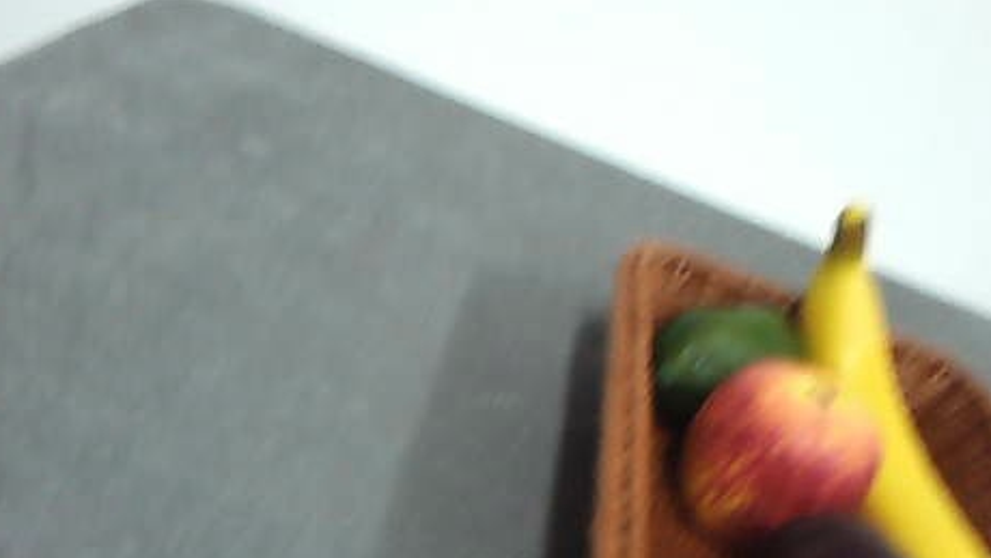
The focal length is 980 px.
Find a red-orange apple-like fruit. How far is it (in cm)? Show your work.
Pixel: (778, 449)
Opposite edges: (679, 472), (871, 417)
Size in the image = sqrt((871 - 679)^2 + (472 - 417)^2) = 200 px
True size ≈ 7.5 cm
Distance = focal length * true size / size in the image = 980 * 7.5 / 200 = 36.8 cm
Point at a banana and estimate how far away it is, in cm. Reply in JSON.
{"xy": [912, 507], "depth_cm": 38.6}
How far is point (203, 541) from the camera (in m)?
0.308
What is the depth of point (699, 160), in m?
0.739
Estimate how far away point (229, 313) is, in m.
0.412
